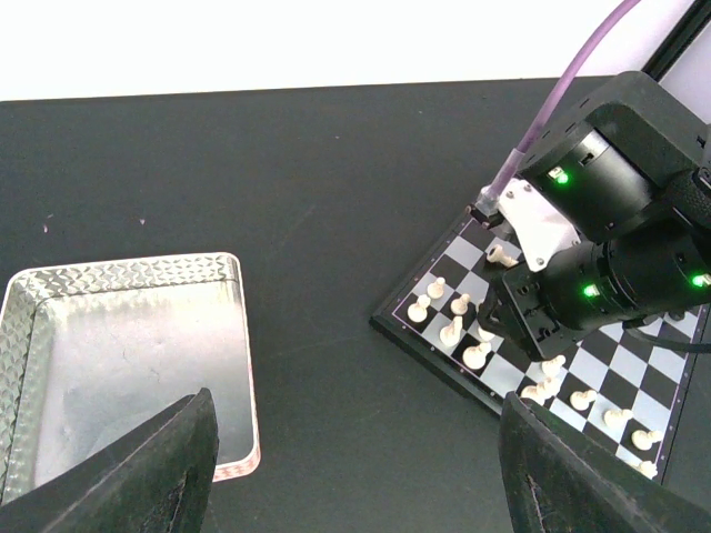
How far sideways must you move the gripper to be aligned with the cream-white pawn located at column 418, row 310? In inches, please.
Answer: right: 2.0 in
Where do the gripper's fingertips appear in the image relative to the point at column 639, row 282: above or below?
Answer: below
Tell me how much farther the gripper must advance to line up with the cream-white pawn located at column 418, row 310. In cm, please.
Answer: 27.4 cm
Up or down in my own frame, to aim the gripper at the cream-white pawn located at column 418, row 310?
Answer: down
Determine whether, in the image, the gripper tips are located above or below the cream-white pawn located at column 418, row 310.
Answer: below
